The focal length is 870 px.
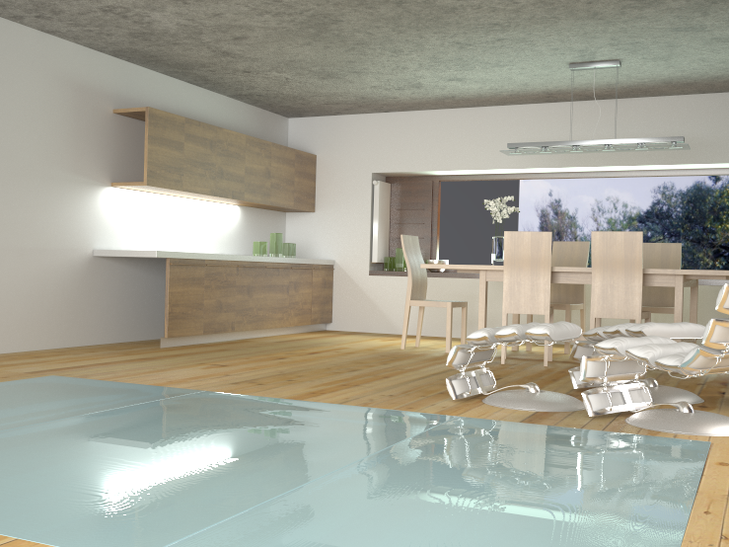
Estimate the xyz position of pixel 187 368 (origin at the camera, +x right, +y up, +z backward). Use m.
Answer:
(-1.17, -0.63, -5.77)

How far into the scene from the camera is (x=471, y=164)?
9.32 m

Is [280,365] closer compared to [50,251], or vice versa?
[280,365]

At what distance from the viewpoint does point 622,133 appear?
28.6 ft

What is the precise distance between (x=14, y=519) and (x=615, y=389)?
3001mm

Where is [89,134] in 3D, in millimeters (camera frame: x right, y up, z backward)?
(-2270, 1143, -7143)

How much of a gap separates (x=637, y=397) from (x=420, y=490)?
2.11 metres

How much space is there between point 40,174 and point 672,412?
4888 mm

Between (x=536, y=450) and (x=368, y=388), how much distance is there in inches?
70.1

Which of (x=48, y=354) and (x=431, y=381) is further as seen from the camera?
(x=48, y=354)

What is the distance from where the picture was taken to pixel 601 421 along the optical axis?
4179 millimetres

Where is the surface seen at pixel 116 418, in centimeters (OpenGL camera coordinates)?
(-109, -64, -382)

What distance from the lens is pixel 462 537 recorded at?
225 centimetres

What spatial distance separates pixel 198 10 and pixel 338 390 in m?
2.88

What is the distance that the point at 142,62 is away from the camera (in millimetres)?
7590

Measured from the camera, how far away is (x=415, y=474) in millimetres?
2939

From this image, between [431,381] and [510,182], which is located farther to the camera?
[510,182]

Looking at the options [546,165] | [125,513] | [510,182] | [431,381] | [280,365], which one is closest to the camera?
[125,513]

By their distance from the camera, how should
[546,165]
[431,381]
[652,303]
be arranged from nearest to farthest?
[431,381] → [652,303] → [546,165]

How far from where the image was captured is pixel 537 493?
9.00ft

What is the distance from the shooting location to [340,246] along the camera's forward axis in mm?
9937

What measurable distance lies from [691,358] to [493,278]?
10.9 feet

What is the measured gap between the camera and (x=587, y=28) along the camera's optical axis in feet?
20.6
